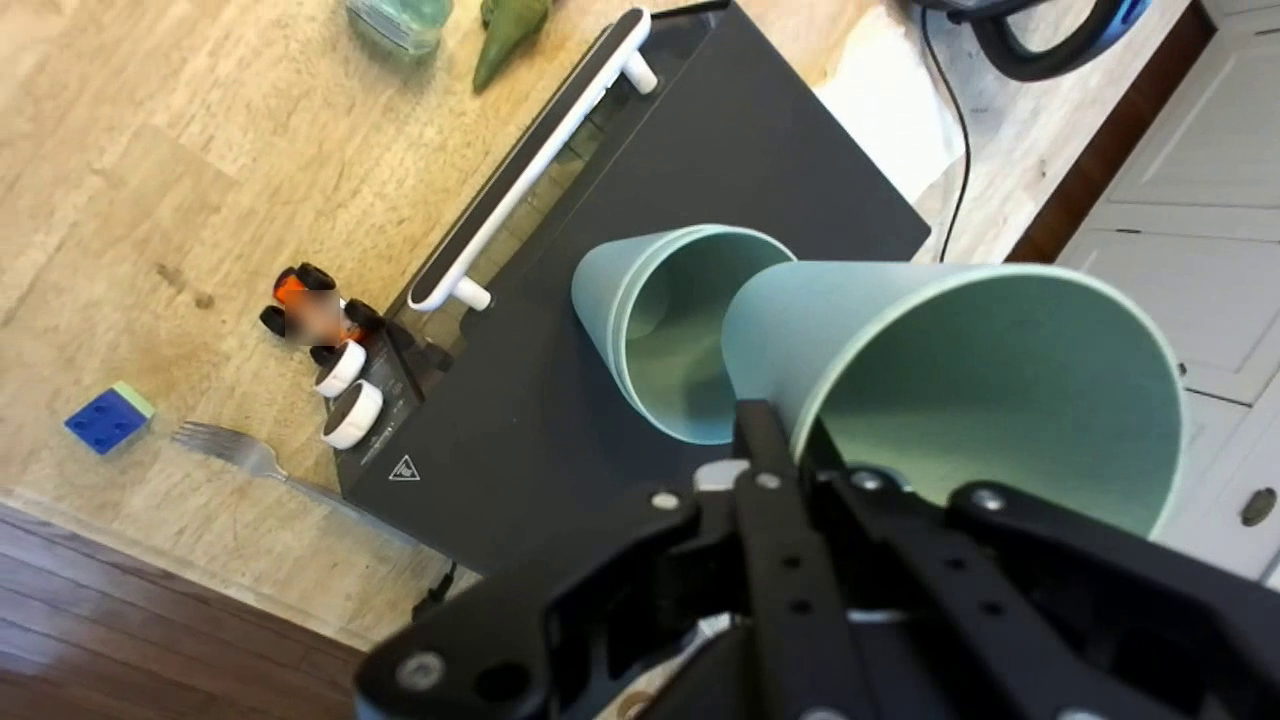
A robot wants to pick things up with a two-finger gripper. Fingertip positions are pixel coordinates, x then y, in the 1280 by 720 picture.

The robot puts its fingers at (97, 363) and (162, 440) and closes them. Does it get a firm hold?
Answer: Yes

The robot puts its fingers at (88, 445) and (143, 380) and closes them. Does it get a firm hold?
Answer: Yes

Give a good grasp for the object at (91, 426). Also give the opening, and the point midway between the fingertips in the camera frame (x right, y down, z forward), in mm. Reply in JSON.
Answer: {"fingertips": [[96, 379], [137, 444]], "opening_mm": 53, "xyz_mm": [-375, 33, 521]}

